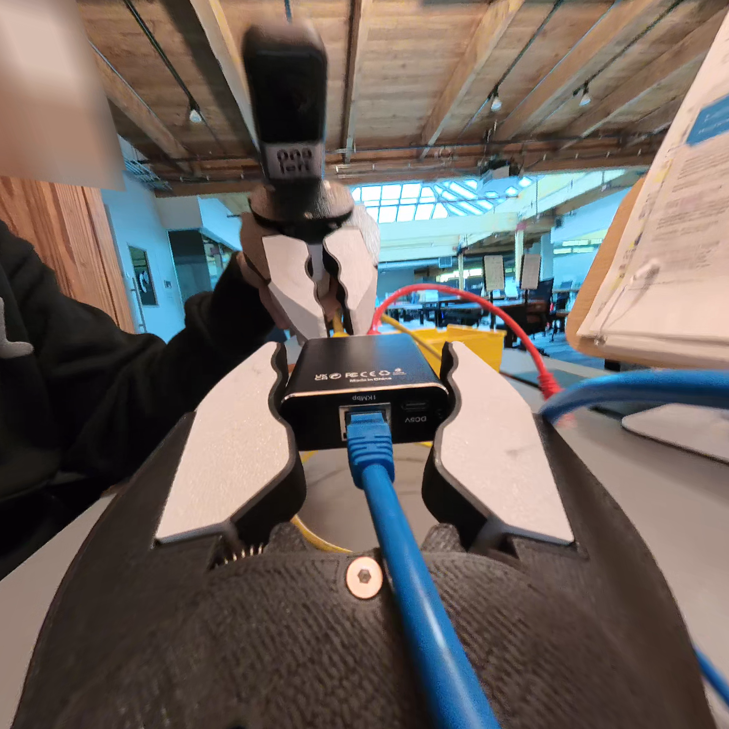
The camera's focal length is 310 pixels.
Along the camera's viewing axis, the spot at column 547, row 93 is 3.83 m out.
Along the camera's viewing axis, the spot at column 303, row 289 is 0.18 m out.
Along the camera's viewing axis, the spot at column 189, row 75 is 3.26 m out.
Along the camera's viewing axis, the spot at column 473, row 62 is 3.19 m out.
